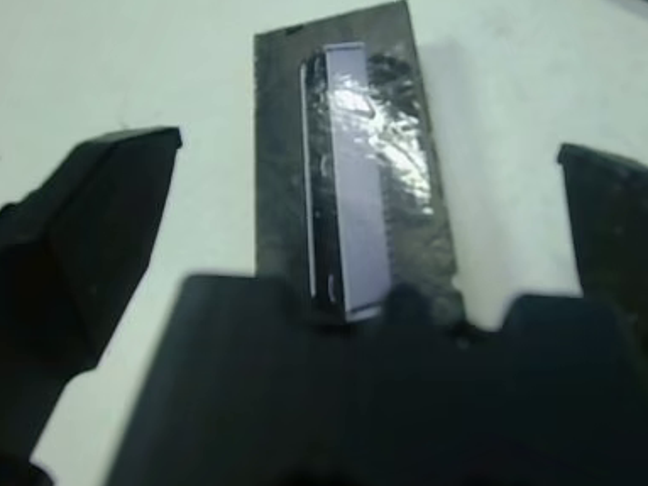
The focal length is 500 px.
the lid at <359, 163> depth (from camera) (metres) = 0.142
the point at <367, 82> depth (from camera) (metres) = 0.150
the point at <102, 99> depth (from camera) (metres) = 0.232
